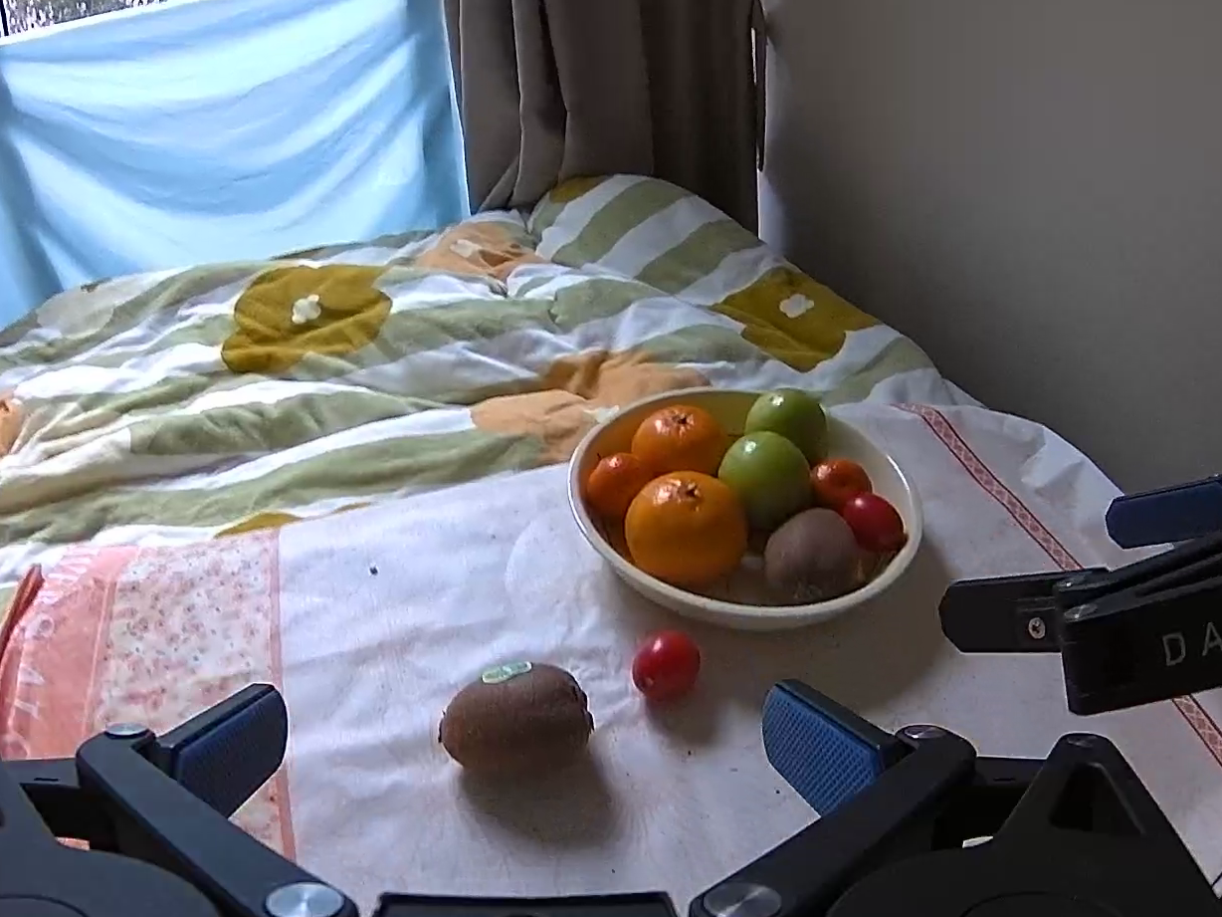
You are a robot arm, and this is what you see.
> Need depth of the red fruit at x=665, y=667 from the camera. Answer in centimeters. Digits only.
32.4
> Determine the physical width of the red fruit at x=665, y=667. Answer in centimeters. Digits only.
3.1
> Pick the farther one: the blue cloth or the orange at x=687, y=519.
blue cloth
> The blue cloth at x=273, y=114 and the red fruit at x=665, y=667: distance, in centimeters? Digits only.
146.0
> Give an estimate of the distance between the green apple at x=764, y=465 and the orange at x=687, y=519. Answer in centimeters. Digits only.
6.4
